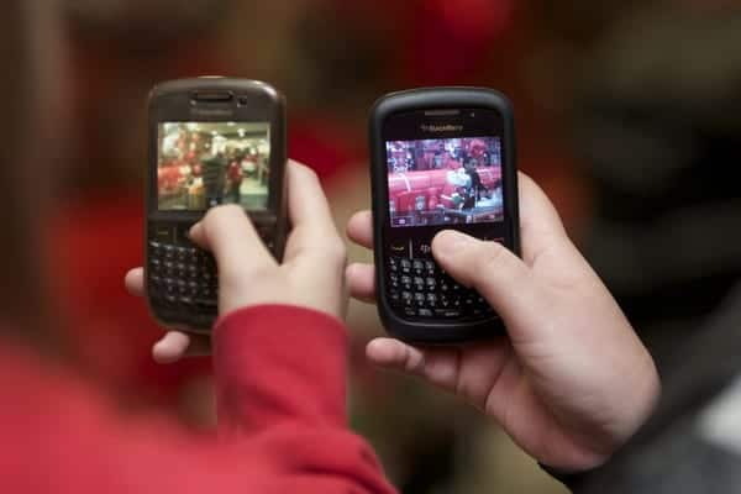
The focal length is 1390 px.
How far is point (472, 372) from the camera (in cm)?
64.1
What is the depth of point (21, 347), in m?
0.419
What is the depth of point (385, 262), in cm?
63.1
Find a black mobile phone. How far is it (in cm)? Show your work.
Location: (436, 196)
Opposite edges: (426, 342), (448, 88)
Span in pixels = √((448 - 426)² + (342 - 88)²) = 255 px
Real span ≈ 11.5 cm
Depth = focal length · real span / span in pixels = 1390 · 11.5 / 255 = 62.7 cm
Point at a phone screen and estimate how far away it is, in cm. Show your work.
Location: (445, 182)
Opposite edges: (388, 184), (502, 178)
Span in pixels = √((502 - 388)² + (184 - 178)²) = 114 px
Real span ≈ 5.1 cm
Depth = focal length · real span / span in pixels = 1390 · 5.1 / 114 = 62.2 cm
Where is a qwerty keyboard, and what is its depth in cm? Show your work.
Location: (431, 292)
Opposite edges: (387, 273), (492, 315)
Span in pixels = √((492 - 387)² + (315 - 273)²) = 113 px
Real span ≈ 5.1 cm
Depth = focal length · real span / span in pixels = 1390 · 5.1 / 113 = 62.7 cm
